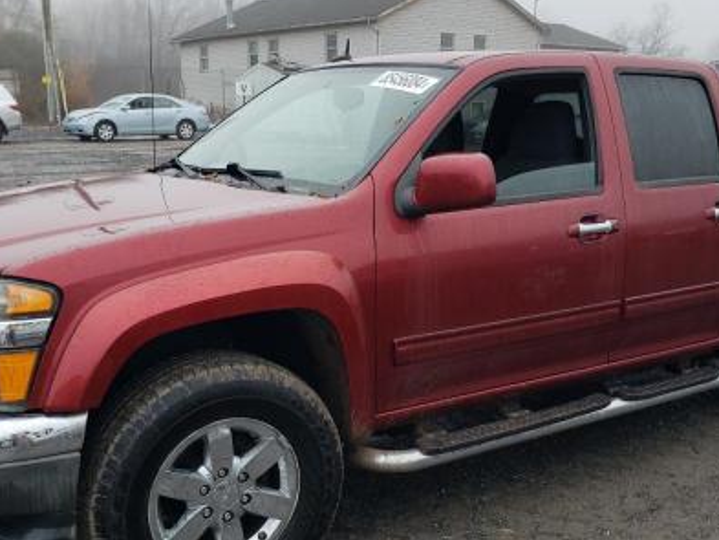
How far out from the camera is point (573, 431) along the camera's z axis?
454 cm

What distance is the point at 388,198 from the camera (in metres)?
3.15

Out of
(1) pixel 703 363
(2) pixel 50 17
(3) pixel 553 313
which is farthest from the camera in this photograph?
(2) pixel 50 17

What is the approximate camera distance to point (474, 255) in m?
3.28

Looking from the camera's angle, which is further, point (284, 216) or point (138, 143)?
point (138, 143)

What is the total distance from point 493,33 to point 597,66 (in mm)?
35380

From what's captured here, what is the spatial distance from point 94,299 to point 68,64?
1589 inches

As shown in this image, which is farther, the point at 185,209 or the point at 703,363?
the point at 703,363

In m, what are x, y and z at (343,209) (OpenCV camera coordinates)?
(-0.06, -0.20, 3.06)

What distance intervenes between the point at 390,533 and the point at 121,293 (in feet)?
5.03

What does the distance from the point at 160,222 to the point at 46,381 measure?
630 millimetres

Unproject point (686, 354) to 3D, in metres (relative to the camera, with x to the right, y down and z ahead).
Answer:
(1.56, 0.40, 4.20)

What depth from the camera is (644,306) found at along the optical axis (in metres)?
3.86

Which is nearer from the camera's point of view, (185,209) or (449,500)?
(185,209)

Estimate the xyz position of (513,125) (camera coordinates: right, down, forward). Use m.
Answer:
(0.65, -0.60, 3.77)

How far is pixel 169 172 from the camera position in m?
3.93

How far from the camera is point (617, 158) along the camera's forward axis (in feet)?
12.4

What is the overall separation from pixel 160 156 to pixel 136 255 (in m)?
16.7

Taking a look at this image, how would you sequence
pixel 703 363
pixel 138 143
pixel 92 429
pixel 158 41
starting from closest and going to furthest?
1. pixel 92 429
2. pixel 703 363
3. pixel 138 143
4. pixel 158 41

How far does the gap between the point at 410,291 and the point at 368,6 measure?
35.0m

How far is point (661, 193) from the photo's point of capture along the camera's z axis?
3.87m

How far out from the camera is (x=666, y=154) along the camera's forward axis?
3989 mm

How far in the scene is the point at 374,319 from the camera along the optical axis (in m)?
3.10
